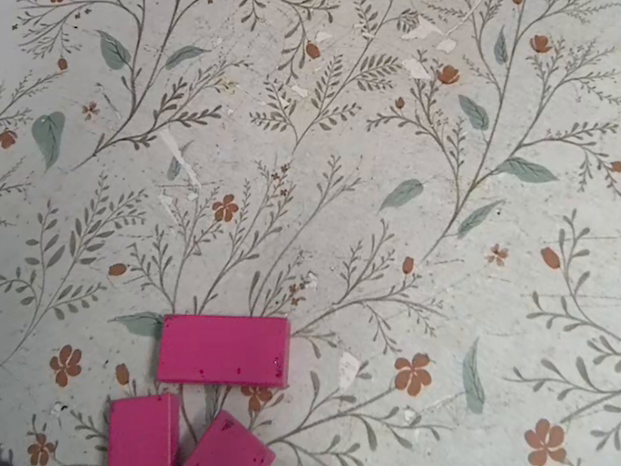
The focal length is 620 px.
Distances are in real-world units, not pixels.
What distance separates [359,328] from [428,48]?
0.153 metres

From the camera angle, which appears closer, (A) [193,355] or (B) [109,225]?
(A) [193,355]

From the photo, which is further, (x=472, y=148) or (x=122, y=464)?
(x=472, y=148)

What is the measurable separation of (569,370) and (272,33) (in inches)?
9.05

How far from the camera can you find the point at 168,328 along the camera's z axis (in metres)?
0.302

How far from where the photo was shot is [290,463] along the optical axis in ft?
0.970

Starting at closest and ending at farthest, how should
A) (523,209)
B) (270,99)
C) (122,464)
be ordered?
(122,464) < (523,209) < (270,99)

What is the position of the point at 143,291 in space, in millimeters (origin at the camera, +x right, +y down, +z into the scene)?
(-84, 26, 323)

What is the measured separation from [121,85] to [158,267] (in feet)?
0.353

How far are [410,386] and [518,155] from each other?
124 mm

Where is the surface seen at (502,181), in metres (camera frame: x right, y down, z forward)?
(0.100, -0.026, 0.321)

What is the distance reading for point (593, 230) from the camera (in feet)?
1.021

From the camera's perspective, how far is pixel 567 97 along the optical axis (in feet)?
1.088

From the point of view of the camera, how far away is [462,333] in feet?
0.998

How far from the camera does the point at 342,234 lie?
1.057 ft

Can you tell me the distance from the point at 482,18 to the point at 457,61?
0.031m

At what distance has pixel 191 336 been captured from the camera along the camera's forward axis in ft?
0.986

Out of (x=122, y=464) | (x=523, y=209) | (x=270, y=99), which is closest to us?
(x=122, y=464)

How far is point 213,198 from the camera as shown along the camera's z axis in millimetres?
333

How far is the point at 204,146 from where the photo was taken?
0.343m

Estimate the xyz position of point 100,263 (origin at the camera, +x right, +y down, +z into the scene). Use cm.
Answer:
(-10.8, 1.3, 32.9)

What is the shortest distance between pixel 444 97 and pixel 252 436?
0.623 feet
